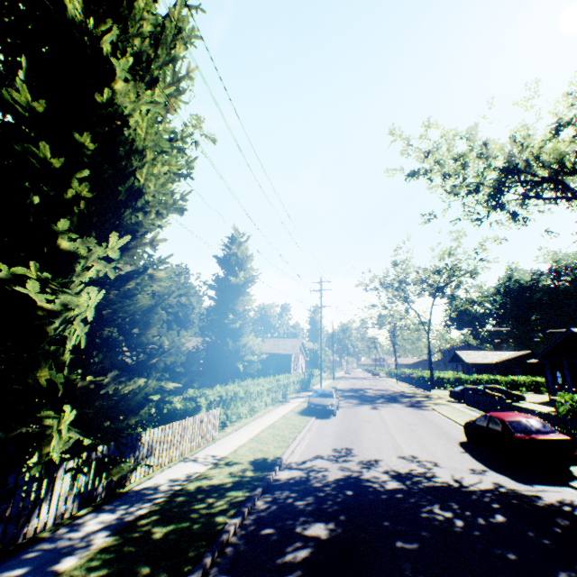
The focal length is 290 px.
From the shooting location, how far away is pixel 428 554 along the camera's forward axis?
544 cm

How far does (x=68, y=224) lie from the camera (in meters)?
5.39

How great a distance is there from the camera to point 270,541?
18.7 ft

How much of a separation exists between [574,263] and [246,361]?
305 feet

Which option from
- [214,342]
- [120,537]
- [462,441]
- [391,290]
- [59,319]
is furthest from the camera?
[391,290]

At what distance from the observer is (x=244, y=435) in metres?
13.4

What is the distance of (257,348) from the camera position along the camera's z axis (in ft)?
122

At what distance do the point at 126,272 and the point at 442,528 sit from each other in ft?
30.2

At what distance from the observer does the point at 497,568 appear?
509cm

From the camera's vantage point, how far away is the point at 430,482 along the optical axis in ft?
28.7

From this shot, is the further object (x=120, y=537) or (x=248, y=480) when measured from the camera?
(x=248, y=480)

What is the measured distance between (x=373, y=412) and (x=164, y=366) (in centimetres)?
1885

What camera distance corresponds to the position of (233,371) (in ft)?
113

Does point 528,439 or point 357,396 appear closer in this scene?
point 528,439

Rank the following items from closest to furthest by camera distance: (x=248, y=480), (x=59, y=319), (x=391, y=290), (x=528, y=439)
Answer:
1. (x=59, y=319)
2. (x=248, y=480)
3. (x=528, y=439)
4. (x=391, y=290)

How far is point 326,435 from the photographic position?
14305mm

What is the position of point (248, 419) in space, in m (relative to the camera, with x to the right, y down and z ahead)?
(-2.42, 7.91, 17.39)

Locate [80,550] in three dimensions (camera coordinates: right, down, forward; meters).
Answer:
(-3.67, 4.62, 5.09)

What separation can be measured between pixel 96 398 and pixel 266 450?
7.46m

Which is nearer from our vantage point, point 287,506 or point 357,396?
point 287,506

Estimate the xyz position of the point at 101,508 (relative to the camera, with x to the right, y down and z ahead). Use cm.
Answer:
(-421, 497, 650)

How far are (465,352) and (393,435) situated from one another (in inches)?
2062

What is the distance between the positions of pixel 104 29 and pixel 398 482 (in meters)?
14.5
